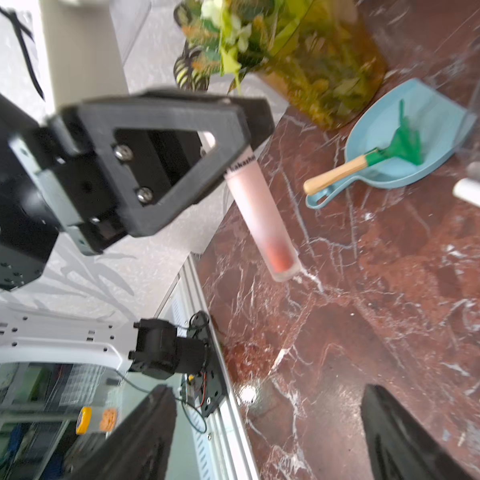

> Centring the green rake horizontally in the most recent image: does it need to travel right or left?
Left
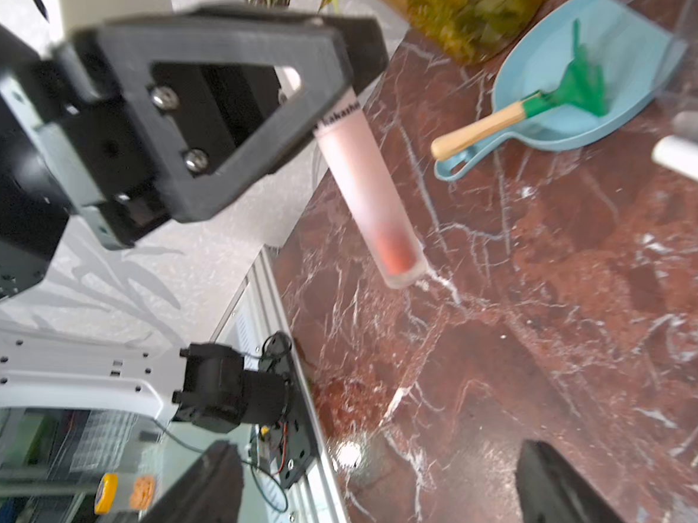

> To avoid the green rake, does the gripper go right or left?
Left
